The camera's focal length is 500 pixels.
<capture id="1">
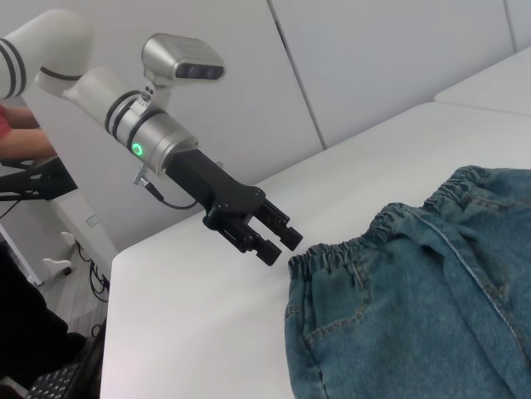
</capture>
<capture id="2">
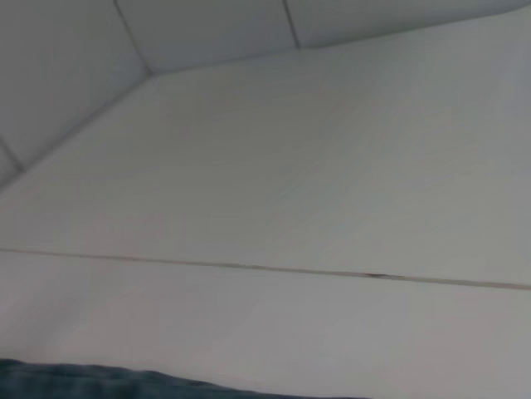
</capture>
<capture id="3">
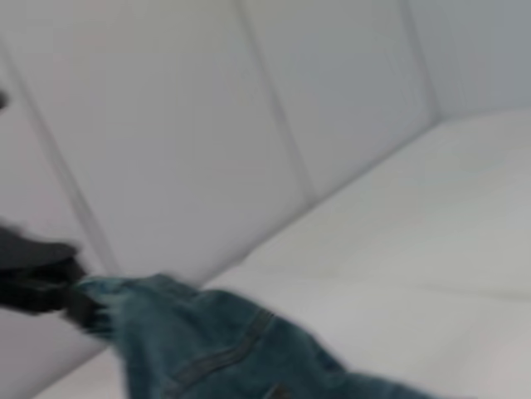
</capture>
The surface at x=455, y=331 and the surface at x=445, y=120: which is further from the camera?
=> the surface at x=445, y=120
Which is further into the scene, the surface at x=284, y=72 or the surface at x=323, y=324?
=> the surface at x=284, y=72
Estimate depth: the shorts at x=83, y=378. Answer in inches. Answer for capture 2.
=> 15.5 inches
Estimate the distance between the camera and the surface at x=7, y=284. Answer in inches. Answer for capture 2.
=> 23.1 inches
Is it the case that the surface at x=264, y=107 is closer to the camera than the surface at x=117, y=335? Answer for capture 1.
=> no
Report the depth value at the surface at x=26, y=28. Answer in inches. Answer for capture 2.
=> 34.1 inches
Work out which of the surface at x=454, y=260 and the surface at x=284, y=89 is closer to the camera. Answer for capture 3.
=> the surface at x=454, y=260
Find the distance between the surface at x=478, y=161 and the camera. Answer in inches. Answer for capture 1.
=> 23.8 inches
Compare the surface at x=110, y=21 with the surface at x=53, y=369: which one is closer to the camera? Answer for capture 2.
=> the surface at x=53, y=369
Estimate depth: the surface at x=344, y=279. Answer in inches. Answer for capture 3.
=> 24.2 inches
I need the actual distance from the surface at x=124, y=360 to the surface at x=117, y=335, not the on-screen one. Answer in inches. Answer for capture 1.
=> 2.4 inches
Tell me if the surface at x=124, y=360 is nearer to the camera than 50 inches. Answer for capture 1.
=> yes
